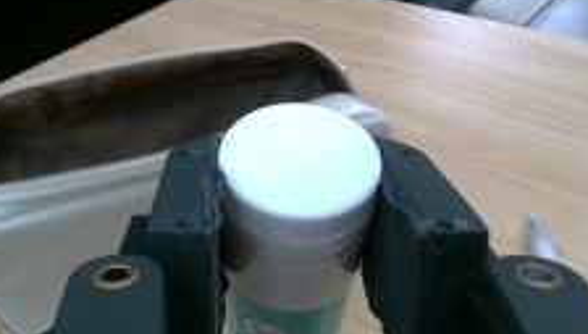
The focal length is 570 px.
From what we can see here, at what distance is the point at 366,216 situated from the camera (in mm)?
92

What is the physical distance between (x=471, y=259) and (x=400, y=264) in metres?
0.010

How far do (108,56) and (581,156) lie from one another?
40.6cm

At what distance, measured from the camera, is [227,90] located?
0.299 m

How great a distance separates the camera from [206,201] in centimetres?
8.2

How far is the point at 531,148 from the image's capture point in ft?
1.258

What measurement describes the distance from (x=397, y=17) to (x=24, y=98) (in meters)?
0.386

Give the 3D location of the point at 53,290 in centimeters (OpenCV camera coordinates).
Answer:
(-11.0, 5.6, 25.4)

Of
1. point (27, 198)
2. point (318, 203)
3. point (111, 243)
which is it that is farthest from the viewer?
point (111, 243)

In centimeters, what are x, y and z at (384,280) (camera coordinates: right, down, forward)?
(1.4, 1.7, 9.0)

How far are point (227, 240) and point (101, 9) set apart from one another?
126.4cm

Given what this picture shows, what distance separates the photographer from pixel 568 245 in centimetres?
31.7

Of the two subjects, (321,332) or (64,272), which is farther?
(64,272)

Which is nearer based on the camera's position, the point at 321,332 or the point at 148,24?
the point at 321,332

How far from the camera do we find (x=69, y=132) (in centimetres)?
28.2

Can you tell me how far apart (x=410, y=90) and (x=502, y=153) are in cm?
9.6

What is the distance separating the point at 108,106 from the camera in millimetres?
281

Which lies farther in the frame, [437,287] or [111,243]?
[111,243]

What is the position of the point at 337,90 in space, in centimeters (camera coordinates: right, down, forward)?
(2.2, -4.1, 30.5)

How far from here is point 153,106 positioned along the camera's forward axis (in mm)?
290

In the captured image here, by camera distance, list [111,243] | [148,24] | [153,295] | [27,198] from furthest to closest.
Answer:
[148,24] > [111,243] > [27,198] > [153,295]

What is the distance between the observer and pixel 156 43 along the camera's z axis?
54.7 cm
